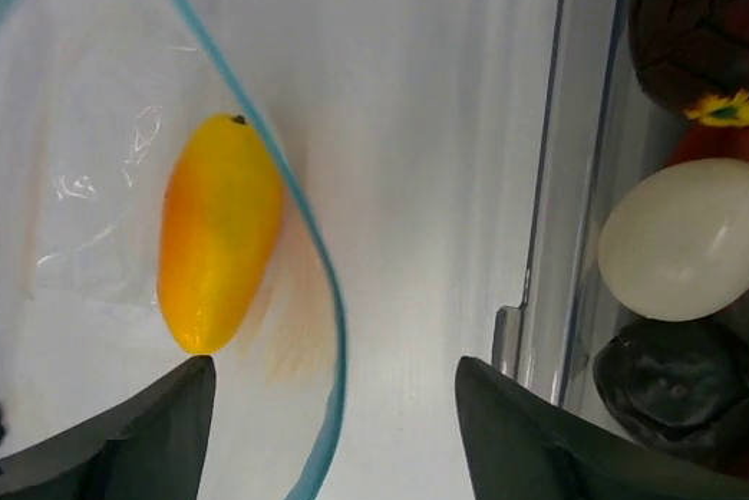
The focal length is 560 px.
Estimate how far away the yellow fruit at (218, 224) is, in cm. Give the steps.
Physical size ≈ 11.4 cm
Edge pixels: (181, 346), (249, 125)
Size in the image = √((249 - 181)² + (346 - 125)²) = 231 px
Distance from the camera = focal length × physical size / size in the image = 560 × 11.4 / 231 = 27.6 cm
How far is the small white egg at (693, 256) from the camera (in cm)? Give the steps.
Physical size ≈ 4.9 cm
Edge pixels: (669, 169), (710, 314)
Size in the image = √((710 - 669)² + (314 - 169)²) = 151 px
Distance from the camera = focal length × physical size / size in the image = 560 × 4.9 / 151 = 18.2 cm
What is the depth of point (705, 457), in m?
0.200
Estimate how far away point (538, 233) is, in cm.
16.9
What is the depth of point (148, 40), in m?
0.323
